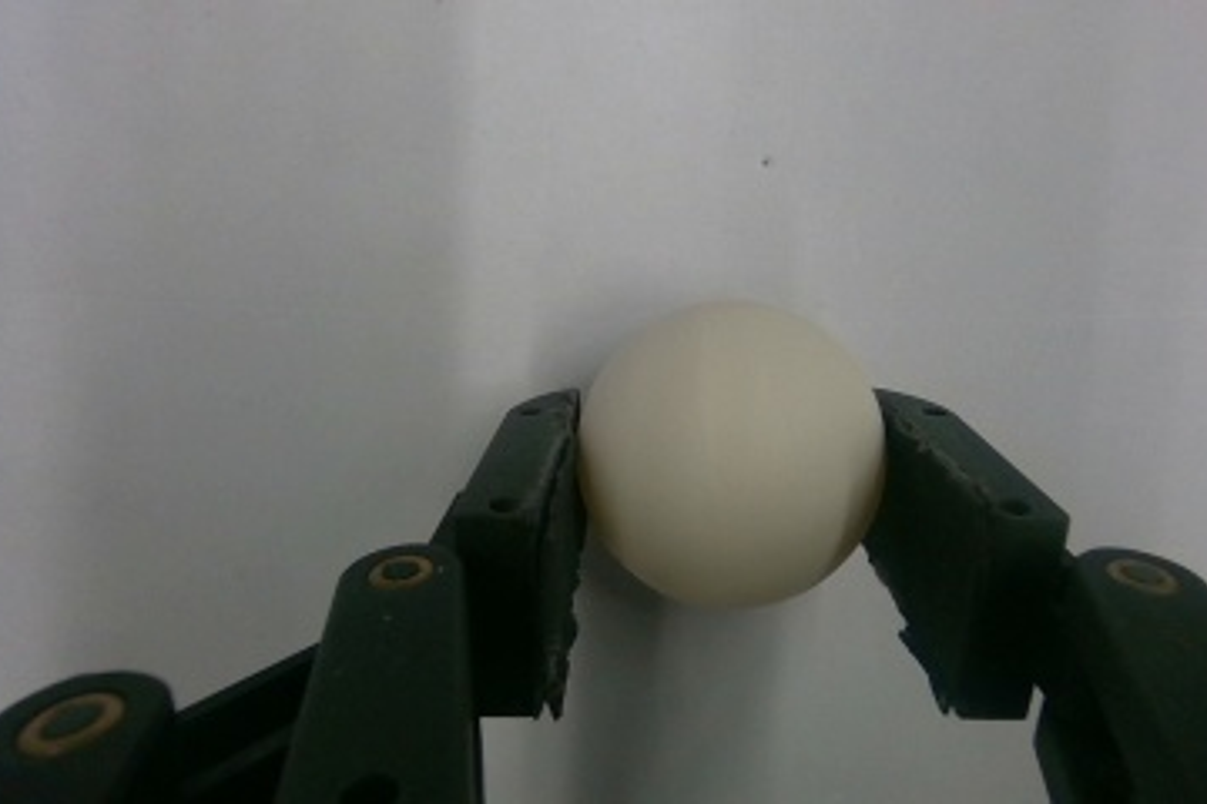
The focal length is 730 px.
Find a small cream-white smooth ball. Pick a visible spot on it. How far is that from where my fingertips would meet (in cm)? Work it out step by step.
Where the fingertips would meet: pixel (722, 450), depth ~ 11.4 cm
Small cream-white smooth ball: pixel (732, 420), depth ~ 7.7 cm
Ahead = object depth - fingertip depth = 7.7 - 11.4 = -3.7 cm
Right of the fingertips ~ -0.2 cm
Down from the fingertips ~ -0.6 cm
Total distance = sqrt(ahead**2 + right**2 + down**2) = sqrt((-3.7)**2 + (-0.2)**2 + (-0.6)**2) = 3.8 cm
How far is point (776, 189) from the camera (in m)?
0.118
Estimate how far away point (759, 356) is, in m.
0.083
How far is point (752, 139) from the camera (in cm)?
11.6
